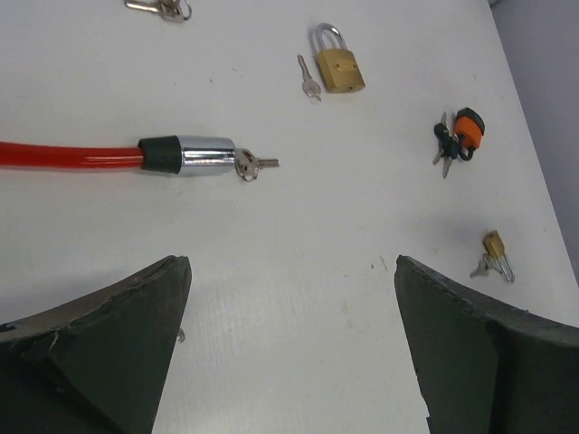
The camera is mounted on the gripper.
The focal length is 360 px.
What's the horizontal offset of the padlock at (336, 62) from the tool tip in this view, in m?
right 0.042
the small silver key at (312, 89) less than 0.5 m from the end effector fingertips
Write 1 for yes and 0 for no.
1
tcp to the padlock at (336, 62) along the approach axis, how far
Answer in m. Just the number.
0.257
